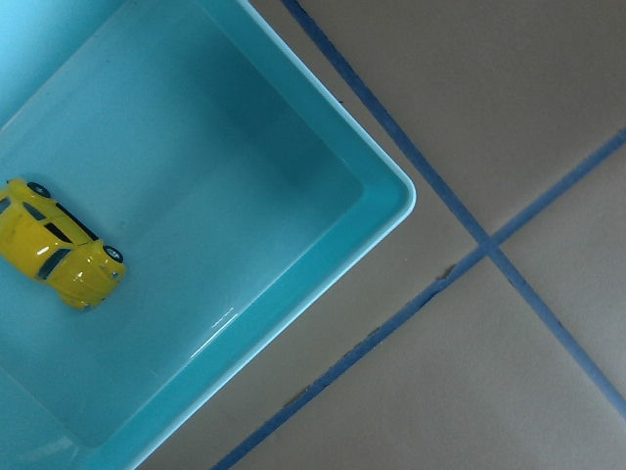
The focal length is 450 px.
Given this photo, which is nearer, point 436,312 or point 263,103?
point 263,103

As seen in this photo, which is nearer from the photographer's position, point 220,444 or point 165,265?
point 165,265

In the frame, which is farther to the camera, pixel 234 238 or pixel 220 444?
pixel 220 444

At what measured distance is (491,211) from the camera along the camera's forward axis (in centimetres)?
34.9

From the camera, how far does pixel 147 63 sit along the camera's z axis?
32.6cm

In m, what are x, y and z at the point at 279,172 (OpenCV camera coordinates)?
(-0.026, -0.045, 0.337)

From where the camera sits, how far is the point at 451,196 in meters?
0.347

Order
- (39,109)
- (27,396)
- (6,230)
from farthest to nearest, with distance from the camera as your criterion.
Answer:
1. (27,396)
2. (39,109)
3. (6,230)

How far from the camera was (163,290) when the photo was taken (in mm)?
343

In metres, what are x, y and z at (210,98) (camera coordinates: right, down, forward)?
(-0.076, -0.099, 0.330)

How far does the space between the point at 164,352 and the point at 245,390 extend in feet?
0.227

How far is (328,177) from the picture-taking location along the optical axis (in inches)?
13.34

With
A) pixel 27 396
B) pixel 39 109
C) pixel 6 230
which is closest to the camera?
pixel 6 230

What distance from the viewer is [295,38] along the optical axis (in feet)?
1.084

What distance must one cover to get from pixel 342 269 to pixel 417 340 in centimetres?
14.9

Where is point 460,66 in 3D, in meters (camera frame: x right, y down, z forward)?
(0.108, -0.124, 0.336)

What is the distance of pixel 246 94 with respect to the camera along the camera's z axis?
13.02 inches

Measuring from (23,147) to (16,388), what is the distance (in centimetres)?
18.4

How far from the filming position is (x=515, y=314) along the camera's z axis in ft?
1.179

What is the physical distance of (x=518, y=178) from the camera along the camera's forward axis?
1.138 feet

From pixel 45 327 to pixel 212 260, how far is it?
0.454 ft

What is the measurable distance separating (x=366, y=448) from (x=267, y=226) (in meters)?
0.199

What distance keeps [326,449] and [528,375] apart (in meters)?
0.175
